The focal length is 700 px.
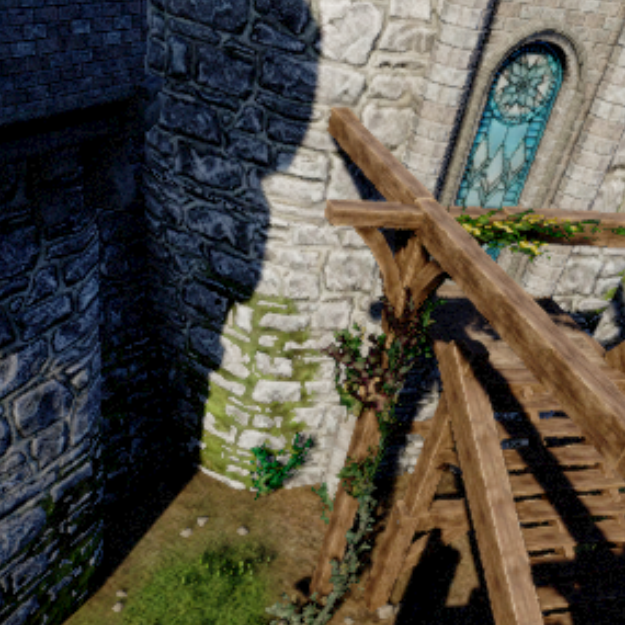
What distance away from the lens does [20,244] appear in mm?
7640

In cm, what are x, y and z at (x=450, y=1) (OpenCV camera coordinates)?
(180, -398, 1030)

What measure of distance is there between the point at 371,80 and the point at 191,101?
2877 mm

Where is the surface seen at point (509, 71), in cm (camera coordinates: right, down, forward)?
(297, -351, 1163)

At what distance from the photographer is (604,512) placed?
9617 millimetres

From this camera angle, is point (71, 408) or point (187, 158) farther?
point (187, 158)

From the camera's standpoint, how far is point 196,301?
13.2 m

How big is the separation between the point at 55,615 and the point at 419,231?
843 centimetres

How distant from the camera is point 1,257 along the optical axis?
7.45 m

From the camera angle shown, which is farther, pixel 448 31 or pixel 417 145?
pixel 417 145

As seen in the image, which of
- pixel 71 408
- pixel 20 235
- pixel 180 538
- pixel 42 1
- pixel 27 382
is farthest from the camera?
pixel 180 538

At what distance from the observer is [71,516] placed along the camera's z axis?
1022 cm

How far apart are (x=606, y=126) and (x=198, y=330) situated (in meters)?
7.63

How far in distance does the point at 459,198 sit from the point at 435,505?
205 inches

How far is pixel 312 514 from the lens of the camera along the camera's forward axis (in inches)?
561

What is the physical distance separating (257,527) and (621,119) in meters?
9.58

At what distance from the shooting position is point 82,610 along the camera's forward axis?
11.3 meters

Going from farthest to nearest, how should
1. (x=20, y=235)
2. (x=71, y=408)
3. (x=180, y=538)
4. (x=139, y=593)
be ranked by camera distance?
(x=180, y=538), (x=139, y=593), (x=71, y=408), (x=20, y=235)

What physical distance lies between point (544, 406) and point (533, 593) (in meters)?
2.79

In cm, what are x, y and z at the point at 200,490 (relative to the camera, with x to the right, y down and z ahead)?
(-241, 385, 1442)

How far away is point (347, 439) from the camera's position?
13.8m

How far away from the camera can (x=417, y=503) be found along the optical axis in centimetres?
1108
